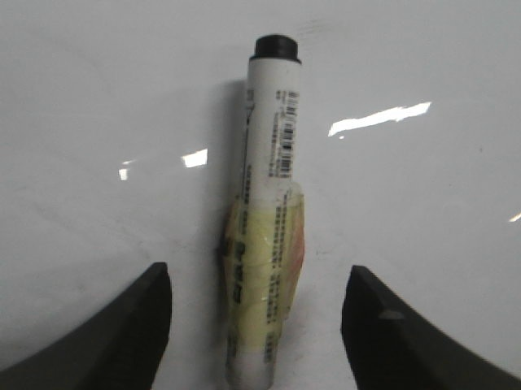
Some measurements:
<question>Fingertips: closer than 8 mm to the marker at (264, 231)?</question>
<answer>no</answer>
